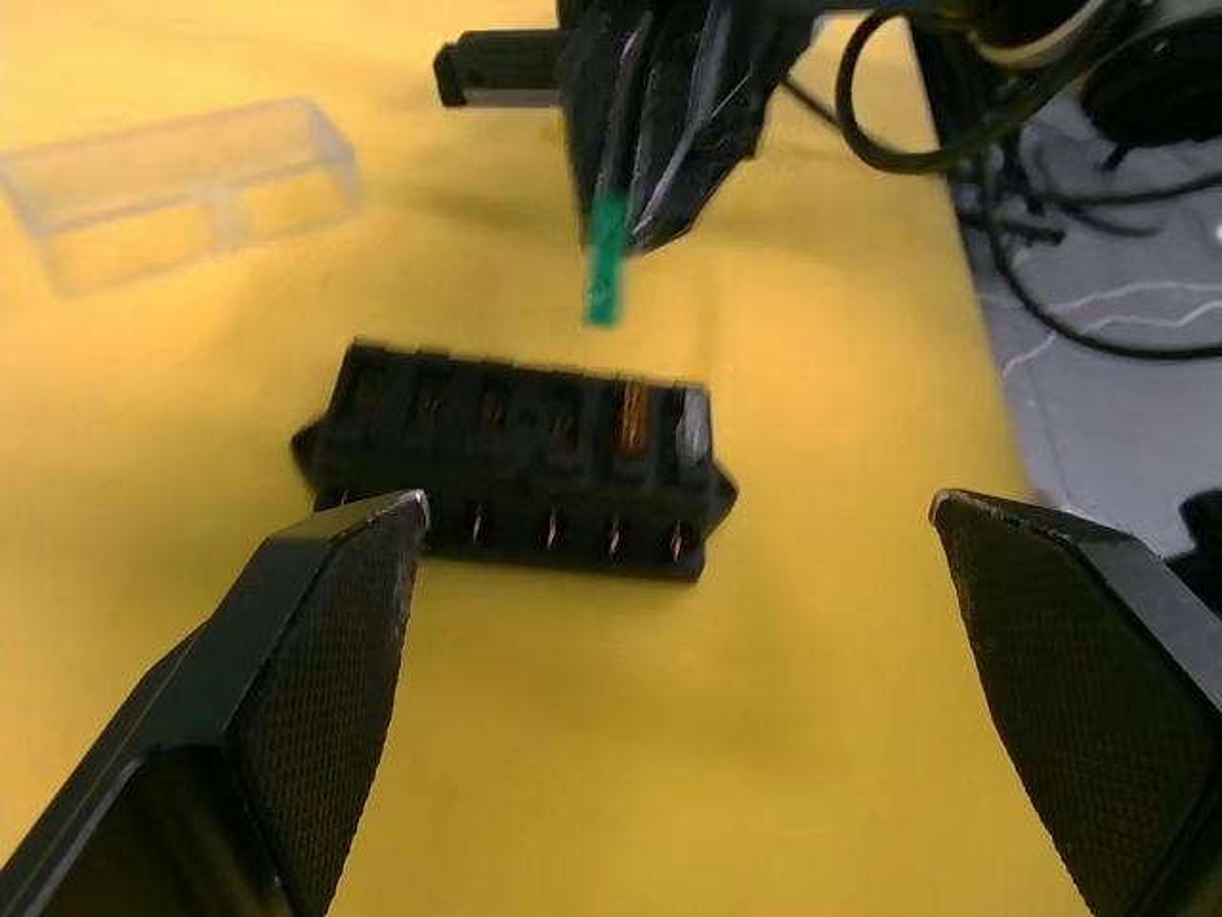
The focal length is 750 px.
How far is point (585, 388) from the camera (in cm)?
17.6
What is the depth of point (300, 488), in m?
0.187
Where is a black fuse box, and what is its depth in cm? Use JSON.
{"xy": [562, 469], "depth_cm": 16.3}
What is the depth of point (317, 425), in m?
0.183
